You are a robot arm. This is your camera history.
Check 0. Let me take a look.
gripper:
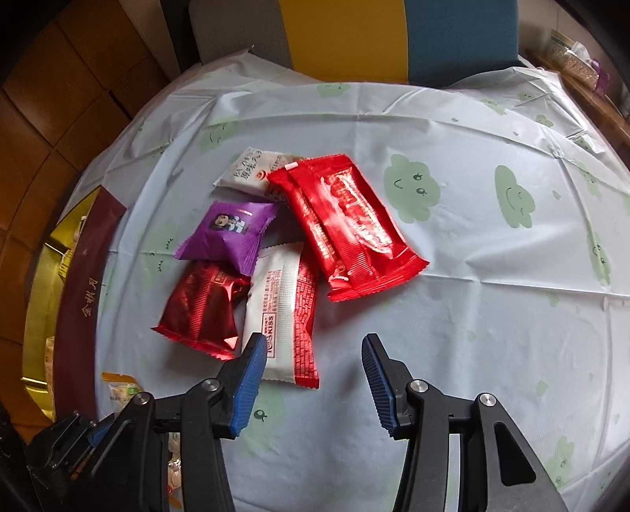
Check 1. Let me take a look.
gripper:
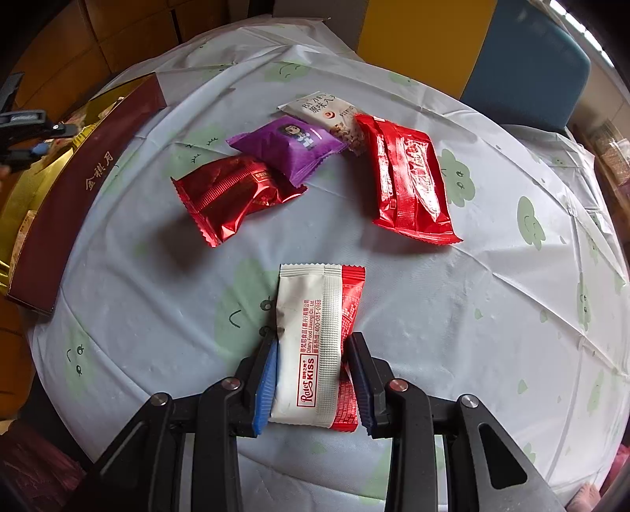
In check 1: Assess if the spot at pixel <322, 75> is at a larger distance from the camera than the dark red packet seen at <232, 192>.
yep

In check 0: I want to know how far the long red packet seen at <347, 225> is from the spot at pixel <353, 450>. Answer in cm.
Roughly 13.2 cm in a straight line.

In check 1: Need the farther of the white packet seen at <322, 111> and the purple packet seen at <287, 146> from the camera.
The white packet is the farther one.

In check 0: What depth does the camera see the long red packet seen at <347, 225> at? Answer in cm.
I'd say 14.3 cm.

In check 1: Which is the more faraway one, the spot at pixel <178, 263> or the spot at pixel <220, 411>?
That would be the spot at pixel <178, 263>.

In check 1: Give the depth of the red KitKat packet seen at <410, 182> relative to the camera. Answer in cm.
About 14.3 cm from the camera.

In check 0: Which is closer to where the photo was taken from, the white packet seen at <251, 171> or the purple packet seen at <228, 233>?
It's the purple packet.

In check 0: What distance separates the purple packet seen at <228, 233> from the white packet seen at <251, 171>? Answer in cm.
7.0 cm

